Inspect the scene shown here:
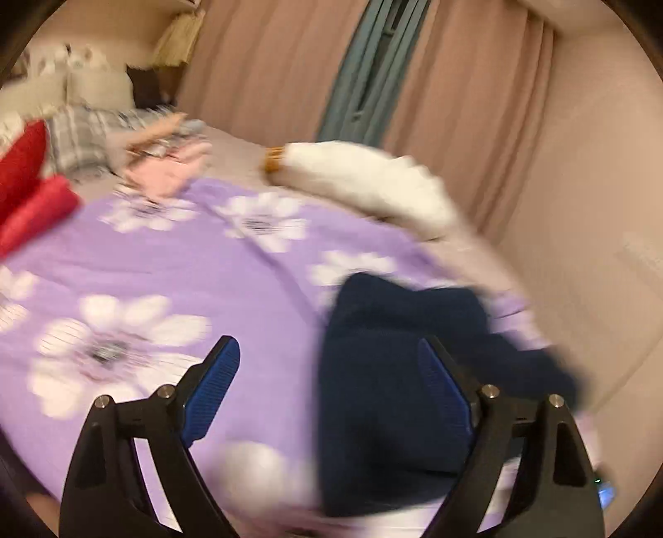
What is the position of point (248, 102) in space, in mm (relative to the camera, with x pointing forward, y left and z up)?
(1104, 447, 917)

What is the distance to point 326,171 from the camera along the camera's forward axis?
2.130 ft

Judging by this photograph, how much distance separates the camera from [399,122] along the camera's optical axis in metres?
1.107

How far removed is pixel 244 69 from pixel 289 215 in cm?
110.5

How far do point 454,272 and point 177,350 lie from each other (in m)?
0.634

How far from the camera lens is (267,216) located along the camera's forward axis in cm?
60.4

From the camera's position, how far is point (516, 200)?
3.878 ft

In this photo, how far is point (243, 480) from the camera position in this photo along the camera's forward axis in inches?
6.07

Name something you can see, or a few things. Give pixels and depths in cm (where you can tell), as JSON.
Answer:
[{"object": "purple floral bedspread", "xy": [174, 265], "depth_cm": 38.6}, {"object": "navy garment", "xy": [398, 373]}]

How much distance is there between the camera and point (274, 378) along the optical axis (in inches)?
10.45

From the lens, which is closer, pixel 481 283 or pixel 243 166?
pixel 481 283

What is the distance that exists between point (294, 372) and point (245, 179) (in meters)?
0.633

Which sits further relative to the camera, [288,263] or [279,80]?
[279,80]

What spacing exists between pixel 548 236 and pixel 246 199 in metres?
1.291

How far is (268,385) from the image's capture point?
10.04 inches

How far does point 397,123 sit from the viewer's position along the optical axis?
111.0 centimetres

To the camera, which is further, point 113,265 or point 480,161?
point 480,161

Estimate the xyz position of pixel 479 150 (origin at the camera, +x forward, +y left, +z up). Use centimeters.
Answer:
(111.3, -81.9, 66.8)
